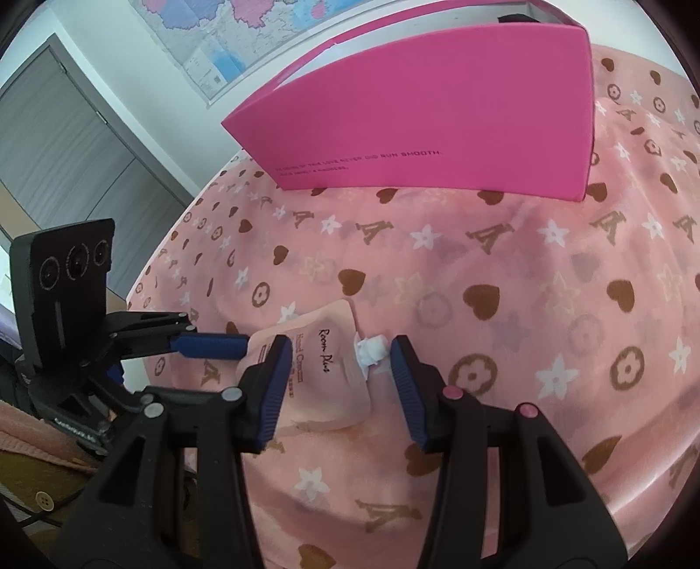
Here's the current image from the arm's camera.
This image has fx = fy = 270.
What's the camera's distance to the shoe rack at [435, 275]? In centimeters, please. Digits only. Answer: shoe rack not visible
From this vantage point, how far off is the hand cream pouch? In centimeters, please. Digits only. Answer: 13
